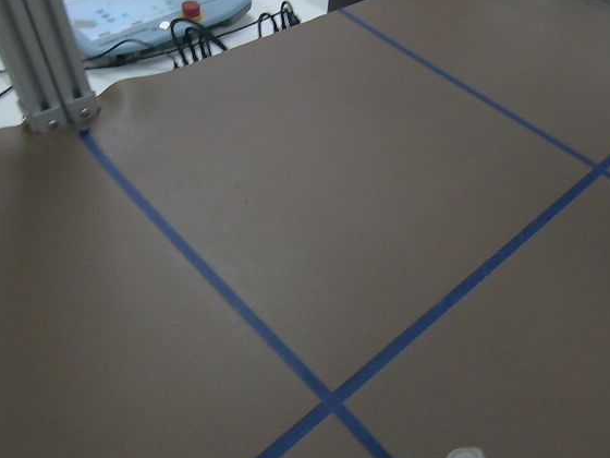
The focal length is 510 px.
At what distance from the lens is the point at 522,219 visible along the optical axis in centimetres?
47.4

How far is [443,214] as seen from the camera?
0.472 m

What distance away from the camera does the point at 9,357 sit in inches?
13.92

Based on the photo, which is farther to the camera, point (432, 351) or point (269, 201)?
point (269, 201)

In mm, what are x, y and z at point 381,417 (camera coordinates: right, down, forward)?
(53, 130, 345)

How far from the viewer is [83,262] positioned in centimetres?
40.9

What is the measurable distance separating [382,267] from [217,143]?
0.211 meters

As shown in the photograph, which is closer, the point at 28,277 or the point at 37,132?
the point at 28,277

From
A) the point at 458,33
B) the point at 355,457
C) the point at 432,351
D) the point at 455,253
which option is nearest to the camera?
the point at 355,457

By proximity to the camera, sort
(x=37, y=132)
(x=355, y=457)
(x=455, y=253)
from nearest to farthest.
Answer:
(x=355, y=457)
(x=455, y=253)
(x=37, y=132)

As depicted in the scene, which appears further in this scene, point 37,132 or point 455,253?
point 37,132

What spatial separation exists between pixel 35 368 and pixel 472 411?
12.09 inches

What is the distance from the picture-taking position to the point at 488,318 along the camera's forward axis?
0.402m

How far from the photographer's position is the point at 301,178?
48.8cm

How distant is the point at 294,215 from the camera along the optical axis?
1.502 feet

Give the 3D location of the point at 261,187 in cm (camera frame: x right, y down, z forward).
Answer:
(-4.0, -3.9, 47.7)

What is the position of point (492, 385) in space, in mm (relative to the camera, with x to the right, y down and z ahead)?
(138, 114, 365)

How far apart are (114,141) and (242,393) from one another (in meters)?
0.289

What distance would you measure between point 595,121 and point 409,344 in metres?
0.388

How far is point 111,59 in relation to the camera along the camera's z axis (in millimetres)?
737

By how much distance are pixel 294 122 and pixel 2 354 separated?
0.340 metres

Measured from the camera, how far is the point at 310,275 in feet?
1.369

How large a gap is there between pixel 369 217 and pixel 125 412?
0.842ft
